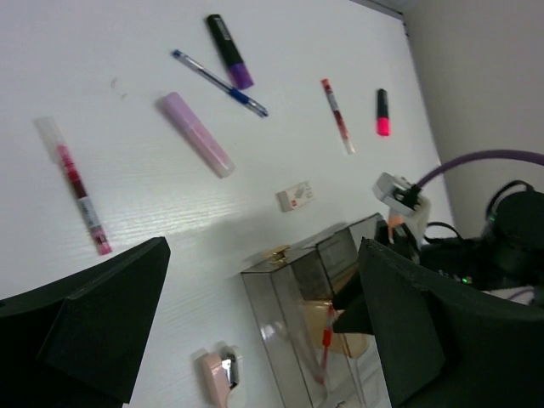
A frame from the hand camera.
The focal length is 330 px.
Tell me how far into the scene the pink highlighter @ x=185, y=119 sits, measured from the camera.
Answer:
Around 15.4 inches.
distance gripper fingertips→the purple highlighter @ x=240, y=76?
Answer:
Around 14.5 inches.
Looking at the image, is the blue pen @ x=244, y=99 situated on the gripper's left or right?
Answer:
Left.
In which direction and by how much should the end effector translate sideways to align with the pink highlighter @ x=185, y=119?
Answer:
Left by 3.8 inches.
Tell me which way, left or right, the TCP should go for the red pen @ x=46, y=123.
Answer:
Left.
what's the forward distance to the blue pen @ x=244, y=99 from the fingertips along the gripper's axis
Answer:
Around 12.9 inches.
how far in front of the tool tip is the red pen @ x=46, y=123, along the approach
Answer:
Around 7.1 inches.
